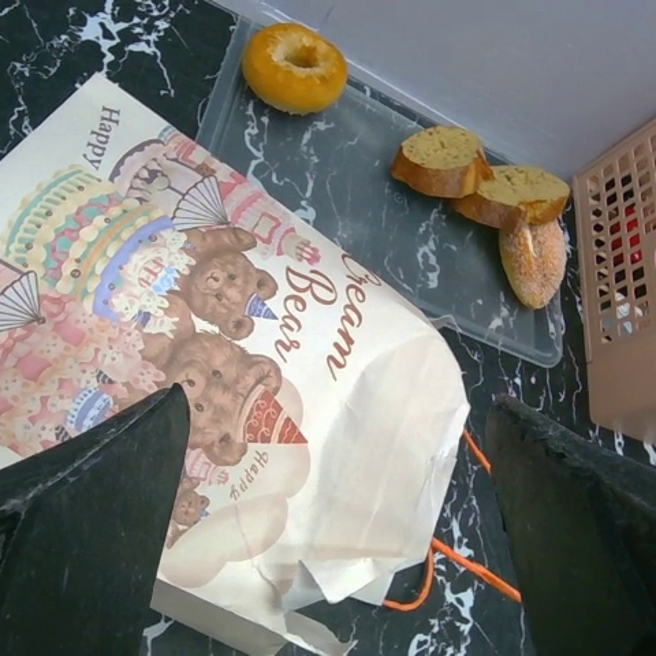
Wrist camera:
In image coordinates, is the bag at [116, 276] located right or left of the bread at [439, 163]? -> left
If the robot picked up the bag at [116, 276] and carried it to the bread, would that object end up farther from the camera or closer to it than where it started? -> farther
On the screen, to get to the bag at [116, 276], which vertical direction does the bread need to take? -> down
